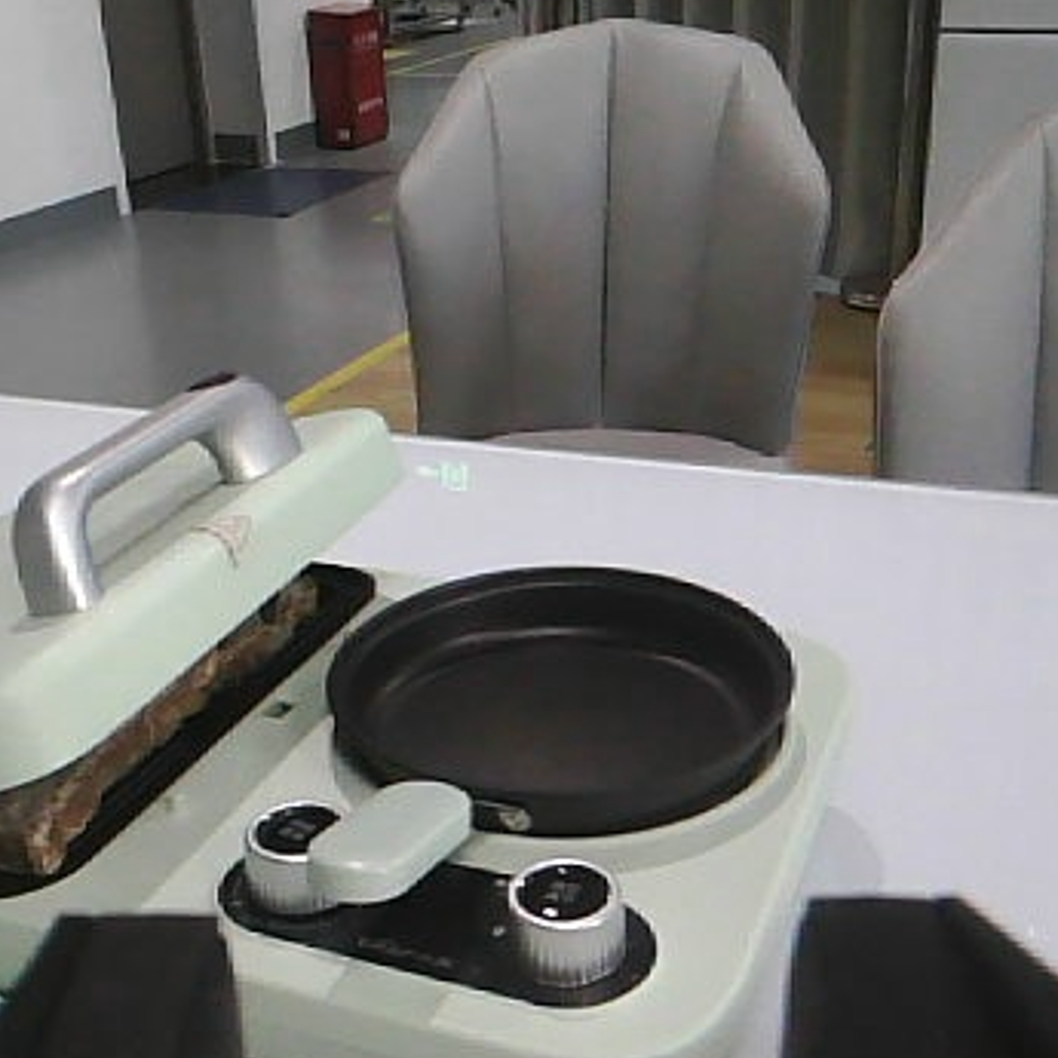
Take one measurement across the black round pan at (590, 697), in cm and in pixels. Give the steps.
Physical span ≈ 15.7 cm
Edges: (329, 702), (789, 702)
Apparent span = 789 - 329 = 460 px
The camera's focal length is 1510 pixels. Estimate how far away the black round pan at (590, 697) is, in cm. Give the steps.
Depth = focal length · physical span / apparent span = 1510 · 15.7 / 460 = 51.5 cm
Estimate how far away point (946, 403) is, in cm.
122.4
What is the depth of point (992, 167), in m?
1.23
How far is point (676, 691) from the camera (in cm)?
55.8
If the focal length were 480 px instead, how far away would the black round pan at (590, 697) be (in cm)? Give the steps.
Depth = focal length · physical span / apparent span = 480 · 15.7 / 460 = 16.4 cm
